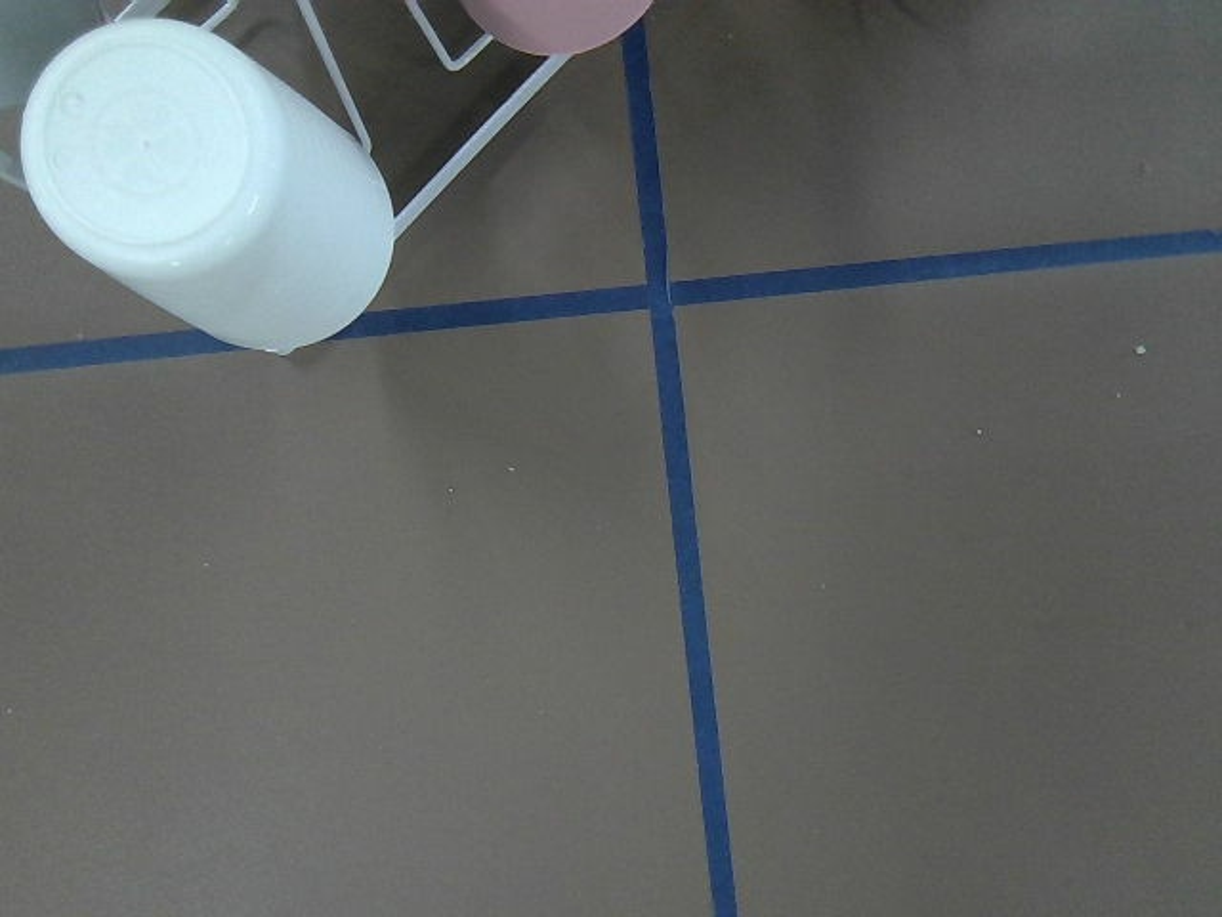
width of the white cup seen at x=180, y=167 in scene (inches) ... 2.3
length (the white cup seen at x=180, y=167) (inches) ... 3.9
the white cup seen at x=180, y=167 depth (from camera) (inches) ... 7.6
